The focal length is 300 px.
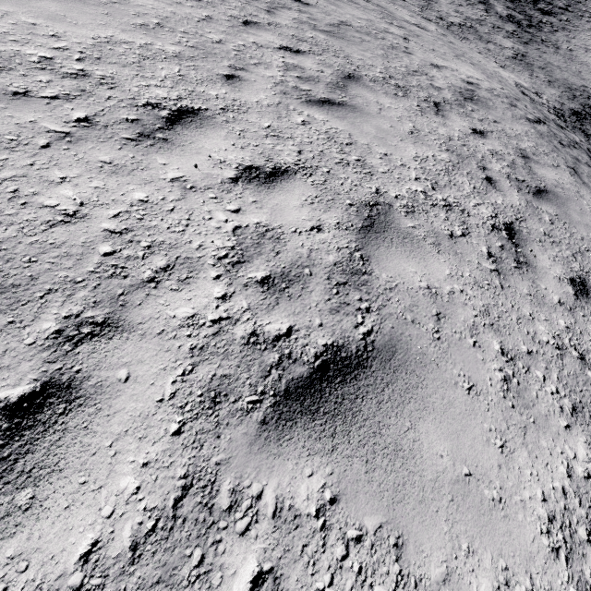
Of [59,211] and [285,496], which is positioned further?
[59,211]

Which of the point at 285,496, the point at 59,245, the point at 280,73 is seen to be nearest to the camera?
the point at 285,496

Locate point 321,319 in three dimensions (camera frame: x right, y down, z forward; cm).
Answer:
(18, 16, 198)

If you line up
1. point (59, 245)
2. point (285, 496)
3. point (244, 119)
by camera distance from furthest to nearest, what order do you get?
1. point (244, 119)
2. point (59, 245)
3. point (285, 496)

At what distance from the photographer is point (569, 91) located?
2716 cm

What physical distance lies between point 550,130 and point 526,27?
131 feet

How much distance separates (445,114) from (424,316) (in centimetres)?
584

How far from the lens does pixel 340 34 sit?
7.09m

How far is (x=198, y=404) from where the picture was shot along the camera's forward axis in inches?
55.6

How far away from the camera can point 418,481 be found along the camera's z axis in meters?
1.56

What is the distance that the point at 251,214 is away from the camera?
238cm

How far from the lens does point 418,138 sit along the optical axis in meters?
4.75

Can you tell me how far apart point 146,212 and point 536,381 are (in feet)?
10.7

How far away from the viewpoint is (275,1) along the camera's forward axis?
702 centimetres

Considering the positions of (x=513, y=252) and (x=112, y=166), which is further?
(x=513, y=252)

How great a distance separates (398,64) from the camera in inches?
287

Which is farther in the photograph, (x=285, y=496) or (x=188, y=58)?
(x=188, y=58)

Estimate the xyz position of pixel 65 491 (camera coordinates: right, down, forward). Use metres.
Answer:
(-0.85, 0.72, 1.09)

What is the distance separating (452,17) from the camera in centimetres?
2483

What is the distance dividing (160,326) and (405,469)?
152cm

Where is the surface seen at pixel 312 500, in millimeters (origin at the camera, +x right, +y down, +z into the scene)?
(77, 931, 1339)

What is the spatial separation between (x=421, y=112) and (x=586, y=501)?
20.2ft

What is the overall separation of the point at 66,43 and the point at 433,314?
447 centimetres
